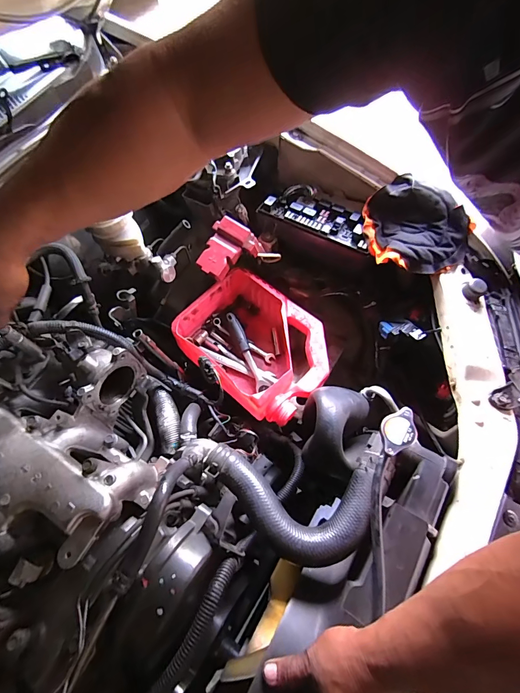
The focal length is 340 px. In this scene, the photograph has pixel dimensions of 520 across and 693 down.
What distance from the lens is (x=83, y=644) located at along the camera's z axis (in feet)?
1.089

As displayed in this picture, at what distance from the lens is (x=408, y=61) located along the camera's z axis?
0.216 metres

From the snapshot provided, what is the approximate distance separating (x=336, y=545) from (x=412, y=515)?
98 millimetres

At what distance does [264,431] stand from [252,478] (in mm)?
203

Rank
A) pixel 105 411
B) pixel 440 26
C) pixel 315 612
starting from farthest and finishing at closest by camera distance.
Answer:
1. pixel 105 411
2. pixel 315 612
3. pixel 440 26

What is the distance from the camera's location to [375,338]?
0.634 meters

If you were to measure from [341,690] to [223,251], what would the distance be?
55.0cm

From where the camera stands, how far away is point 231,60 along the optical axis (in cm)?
23.2

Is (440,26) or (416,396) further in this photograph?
(416,396)

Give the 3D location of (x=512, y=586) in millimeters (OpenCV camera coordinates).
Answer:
(164, 156, 224)

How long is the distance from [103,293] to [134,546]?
493 millimetres

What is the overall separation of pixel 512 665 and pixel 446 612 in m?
0.043

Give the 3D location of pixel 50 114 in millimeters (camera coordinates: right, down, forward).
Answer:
(-337, -373, 553)

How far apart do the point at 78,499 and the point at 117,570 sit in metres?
0.083

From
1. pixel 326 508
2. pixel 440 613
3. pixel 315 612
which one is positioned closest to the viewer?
pixel 440 613

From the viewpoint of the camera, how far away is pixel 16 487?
38.2cm

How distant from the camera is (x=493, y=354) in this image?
0.517 m

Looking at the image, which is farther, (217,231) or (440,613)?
(217,231)

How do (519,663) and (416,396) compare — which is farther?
(416,396)

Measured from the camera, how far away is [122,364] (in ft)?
1.515

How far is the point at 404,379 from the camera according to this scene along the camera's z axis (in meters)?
0.640

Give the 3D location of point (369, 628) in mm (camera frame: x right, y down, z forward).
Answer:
(101, 261, 316)

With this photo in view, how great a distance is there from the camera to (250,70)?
233 mm
